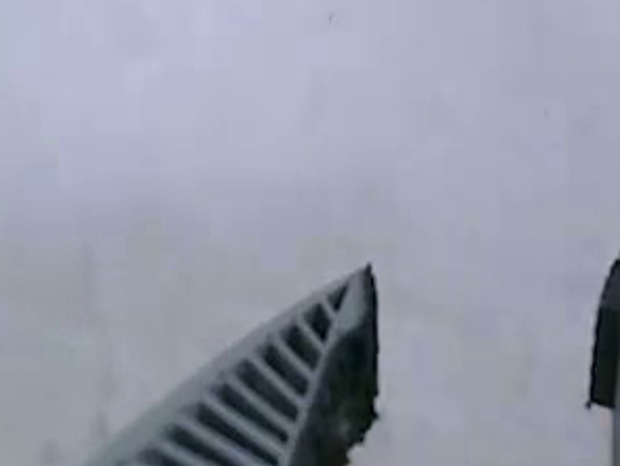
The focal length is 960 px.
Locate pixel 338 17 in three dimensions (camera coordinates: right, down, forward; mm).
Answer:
(5, -37, 164)

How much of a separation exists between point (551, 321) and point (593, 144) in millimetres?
31

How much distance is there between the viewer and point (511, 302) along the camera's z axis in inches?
6.30

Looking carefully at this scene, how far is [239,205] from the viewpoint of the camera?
0.162 m

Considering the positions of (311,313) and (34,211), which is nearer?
(311,313)

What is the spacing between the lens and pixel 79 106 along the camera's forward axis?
0.537ft

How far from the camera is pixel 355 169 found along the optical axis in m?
0.162

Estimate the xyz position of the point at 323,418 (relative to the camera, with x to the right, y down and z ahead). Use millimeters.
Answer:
(2, 20, 108)

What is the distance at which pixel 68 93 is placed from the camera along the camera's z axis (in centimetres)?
16.4

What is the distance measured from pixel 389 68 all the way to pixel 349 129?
0.013m

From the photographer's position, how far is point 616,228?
0.160 metres

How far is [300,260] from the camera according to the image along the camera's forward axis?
161 millimetres

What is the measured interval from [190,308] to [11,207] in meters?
0.034

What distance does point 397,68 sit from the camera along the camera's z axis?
163 millimetres

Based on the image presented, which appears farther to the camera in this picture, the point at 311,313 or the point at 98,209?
the point at 98,209

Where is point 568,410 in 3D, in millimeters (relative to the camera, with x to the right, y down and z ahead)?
(42, 29, 159)

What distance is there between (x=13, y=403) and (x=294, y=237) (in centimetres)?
5.0

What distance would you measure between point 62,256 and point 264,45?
0.048 metres

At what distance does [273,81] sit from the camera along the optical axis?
16.3 centimetres

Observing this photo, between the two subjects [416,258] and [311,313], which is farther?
[416,258]
